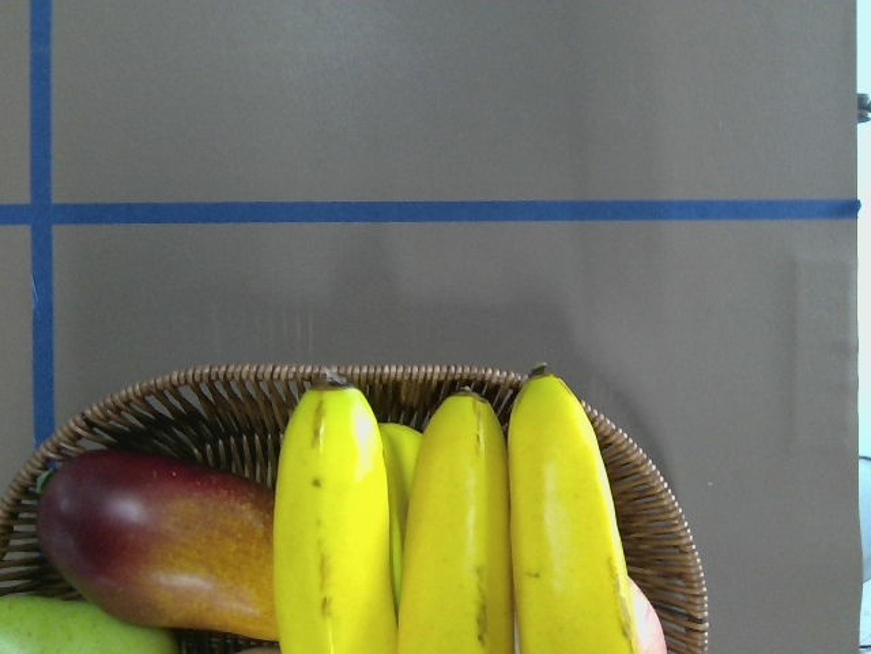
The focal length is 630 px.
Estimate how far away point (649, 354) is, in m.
0.32
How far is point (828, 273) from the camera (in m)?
0.32
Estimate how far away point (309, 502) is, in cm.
21.0
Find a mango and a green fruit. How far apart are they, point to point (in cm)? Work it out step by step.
Mango: at (161, 538), depth ≈ 23.9 cm
Green fruit: at (37, 626), depth ≈ 24.4 cm
Difference in the image plane ≈ 6.2 cm
Depth difference = 24.4 − 23.9 = 0.5 cm
Distance = √(difference in the image plane² + depth difference²) = √(6.2² + 0.5²) = 6.2 cm
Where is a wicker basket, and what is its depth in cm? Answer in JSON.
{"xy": [219, 416], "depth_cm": 28.7}
